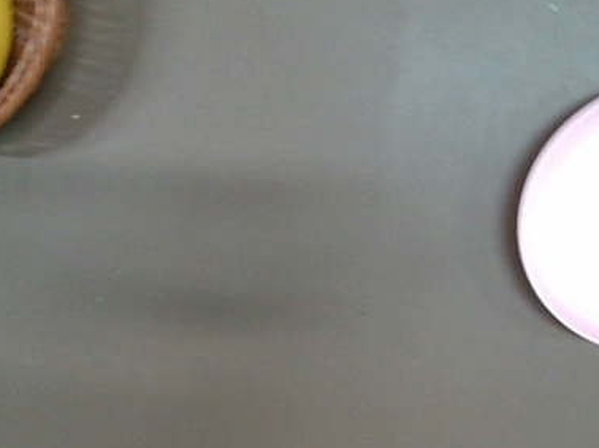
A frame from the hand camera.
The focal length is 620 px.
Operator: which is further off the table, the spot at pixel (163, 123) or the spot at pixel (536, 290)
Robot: The spot at pixel (536, 290) is higher.
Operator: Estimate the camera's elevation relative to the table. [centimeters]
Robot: It's 48.6 cm up.
